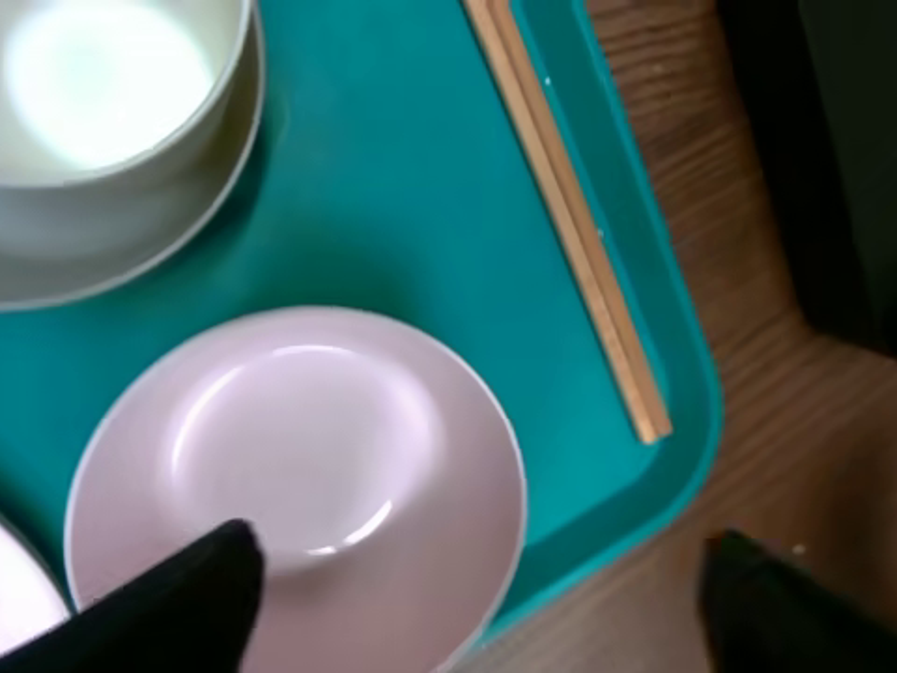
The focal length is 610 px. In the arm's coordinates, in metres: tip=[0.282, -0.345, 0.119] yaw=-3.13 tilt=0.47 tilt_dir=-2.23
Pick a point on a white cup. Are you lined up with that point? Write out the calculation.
White cup: pixel (107, 75)
Going straight down, the gripper lands at: (373, 403)
Error right in the image ~ -0.079 m
Error up in the image ~ 0.101 m
Image right, in the arm's axes = (cos(yaw), sin(yaw)) = (cos(-3.13), sin(-3.13)) = (-1.000, -0.012)
Image up, in the arm's axes = (-sin(yaw), cos(yaw)) = (0.012, -1.000)
Move = error right * image right + error up * image up = -0.079 * (-1.000, -0.012) + 0.101 * (0.012, -1.000) = (0.080, -0.100) m
Goal = tip + move = (0.282, -0.345) + (0.080, -0.100) = (0.362, -0.445) m
Distance to move = sqrt(0.080**2 + (-0.100)**2) = 0.128 m
Lined up (within 0.02 m)? 0.128 >= 0.02, so no
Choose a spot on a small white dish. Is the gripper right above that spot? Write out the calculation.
Small white dish: pixel (305, 466)
Going straight down, the gripper lands at: (373, 403)
Error right in the image ~ -0.023 m
Error up in the image ~ -0.022 m
Image right, in the arm's axes = (cos(yaw), sin(yaw)) = (cos(-3.13), sin(-3.13)) = (-1.000, -0.012)
Image up, in the arm's axes = (-sin(yaw), cos(yaw)) = (0.012, -1.000)
Move = error right * image right + error up * image up = -0.023 * (-1.000, -0.012) + (-0.022) * (0.012, -1.000) = (0.023, 0.022) m
Goal = tip + move = (0.282, -0.345) + (0.023, 0.022) = (0.305, -0.323) m
Distance to move = sqrt(0.023**2 + 0.022**2) = 0.032 m
Lined up (within 0.02 m)? 0.032 >= 0.02, so no
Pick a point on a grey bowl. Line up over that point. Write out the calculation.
Grey bowl: pixel (71, 243)
Going straight down, the gripper lands at: (373, 403)
Error right in the image ~ -0.084 m
Error up in the image ~ 0.051 m
Image right, in the arm's axes = (cos(yaw), sin(yaw)) = (cos(-3.13), sin(-3.13)) = (-1.000, -0.012)
Image up, in the arm's axes = (-sin(yaw), cos(yaw)) = (0.012, -1.000)
Move = error right * image right + error up * image up = -0.084 * (-1.000, -0.012) + 0.051 * (0.012, -1.000) = (0.085, -0.050) m
Goal = tip + move = (0.282, -0.345) + (0.085, -0.050) = (0.367, -0.395) m
Distance to move = sqrt(0.085**2 + (-0.050)**2) = 0.099 m
Already lined up (within 0.02 m)? 0.099 >= 0.02, so no
